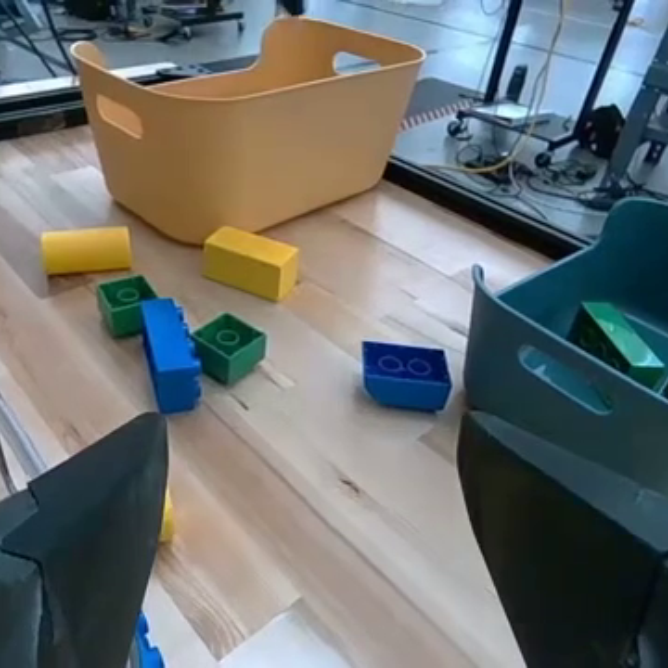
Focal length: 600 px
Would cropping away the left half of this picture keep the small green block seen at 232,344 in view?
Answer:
no
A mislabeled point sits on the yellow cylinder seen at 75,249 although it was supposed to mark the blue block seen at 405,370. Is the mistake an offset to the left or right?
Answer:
left
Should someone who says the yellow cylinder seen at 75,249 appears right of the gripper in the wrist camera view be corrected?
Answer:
yes
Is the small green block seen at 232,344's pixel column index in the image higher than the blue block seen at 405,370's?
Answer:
no
